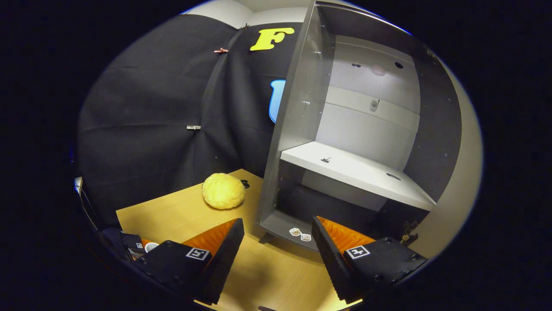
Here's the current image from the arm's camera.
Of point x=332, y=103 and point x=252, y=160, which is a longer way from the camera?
Point x=252, y=160.
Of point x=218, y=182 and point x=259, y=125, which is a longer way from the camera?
Point x=259, y=125.
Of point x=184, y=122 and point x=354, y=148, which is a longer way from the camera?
Point x=184, y=122.
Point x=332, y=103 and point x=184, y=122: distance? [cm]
84.8 cm.
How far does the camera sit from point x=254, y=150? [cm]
76.1 cm.
